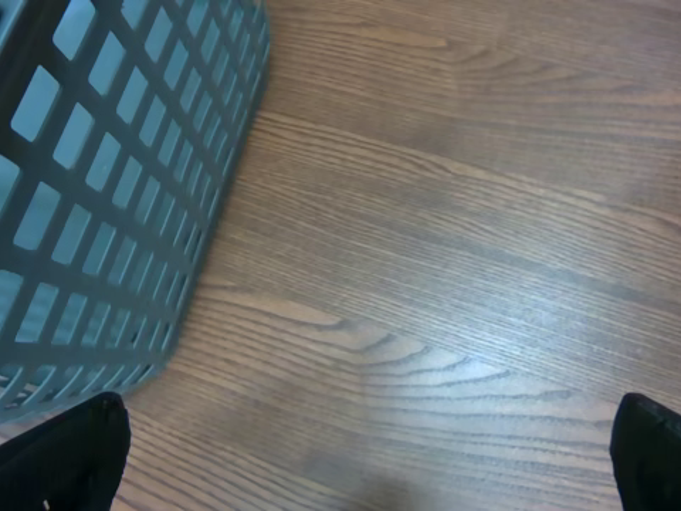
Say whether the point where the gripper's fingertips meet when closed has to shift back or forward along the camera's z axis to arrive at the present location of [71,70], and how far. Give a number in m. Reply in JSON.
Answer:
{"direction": "forward", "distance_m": 0.085}

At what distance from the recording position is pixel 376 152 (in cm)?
40.8

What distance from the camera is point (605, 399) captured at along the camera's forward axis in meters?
0.330

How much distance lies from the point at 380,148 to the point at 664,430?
35.8cm

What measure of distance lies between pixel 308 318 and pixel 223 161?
0.142 meters

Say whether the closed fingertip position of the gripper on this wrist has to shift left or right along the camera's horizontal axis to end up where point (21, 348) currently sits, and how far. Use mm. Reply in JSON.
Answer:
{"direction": "left", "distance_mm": 135}

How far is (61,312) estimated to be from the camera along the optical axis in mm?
216

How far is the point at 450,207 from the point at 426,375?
0.457ft

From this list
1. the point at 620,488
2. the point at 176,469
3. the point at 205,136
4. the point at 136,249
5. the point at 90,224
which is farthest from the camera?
the point at 176,469

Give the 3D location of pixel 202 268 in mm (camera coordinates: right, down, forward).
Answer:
(-115, 11, 392)

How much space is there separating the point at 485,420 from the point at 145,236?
0.266 metres

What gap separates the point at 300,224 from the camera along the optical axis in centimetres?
39.6

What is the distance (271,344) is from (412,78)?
0.886 ft

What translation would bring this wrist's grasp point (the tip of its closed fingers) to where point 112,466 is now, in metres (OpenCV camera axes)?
(-0.049, 0.008, -0.002)

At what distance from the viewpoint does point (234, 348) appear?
37.3 centimetres

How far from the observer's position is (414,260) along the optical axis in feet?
1.233

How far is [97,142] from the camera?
0.207 m

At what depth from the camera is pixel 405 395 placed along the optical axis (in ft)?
1.139

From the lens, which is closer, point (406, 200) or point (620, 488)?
point (620, 488)

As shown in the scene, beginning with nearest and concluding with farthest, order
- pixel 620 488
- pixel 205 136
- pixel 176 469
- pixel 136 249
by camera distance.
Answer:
pixel 620 488 → pixel 136 249 → pixel 205 136 → pixel 176 469

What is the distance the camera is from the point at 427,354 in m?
0.354

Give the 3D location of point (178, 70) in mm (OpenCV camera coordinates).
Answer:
(-90, -103, 260)

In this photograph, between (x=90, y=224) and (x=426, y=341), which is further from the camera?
(x=426, y=341)

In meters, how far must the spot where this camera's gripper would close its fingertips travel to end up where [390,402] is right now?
0.266

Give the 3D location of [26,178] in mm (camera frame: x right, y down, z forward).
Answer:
(-113, -28, 171)

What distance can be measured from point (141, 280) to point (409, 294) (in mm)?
196

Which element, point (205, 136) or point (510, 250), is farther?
point (510, 250)
